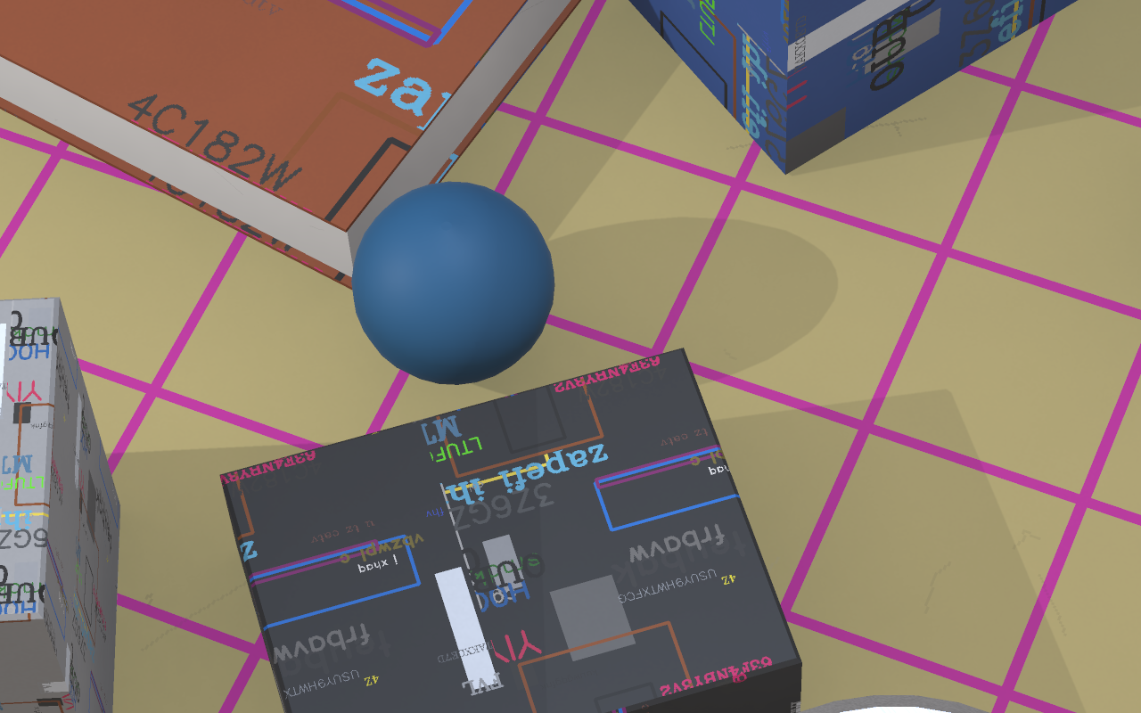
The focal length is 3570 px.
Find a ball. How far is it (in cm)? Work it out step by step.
Position in the image: (453, 282)
Edges: (439, 182), (467, 383)
Size in pixels = √((467 − 439)² + (383 − 182)²) = 203 px
True size ≈ 3.9 cm
Distance from the camera = focal length × true size ÷ size in pixels = 3570 × 3.9 ÷ 203 = 68.6 cm
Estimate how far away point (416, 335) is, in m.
0.685
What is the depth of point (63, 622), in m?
0.622
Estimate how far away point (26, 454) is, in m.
0.617
